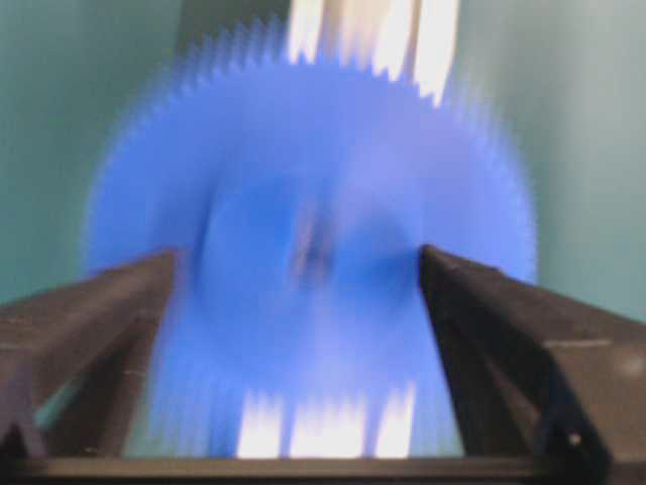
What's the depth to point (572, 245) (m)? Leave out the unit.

0.219

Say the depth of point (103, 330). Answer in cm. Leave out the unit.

12.6

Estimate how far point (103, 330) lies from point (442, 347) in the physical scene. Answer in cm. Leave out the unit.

7.5

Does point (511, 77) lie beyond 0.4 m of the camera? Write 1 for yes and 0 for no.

0

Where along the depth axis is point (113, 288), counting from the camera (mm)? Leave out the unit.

131

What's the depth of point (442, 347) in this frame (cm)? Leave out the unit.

14.8

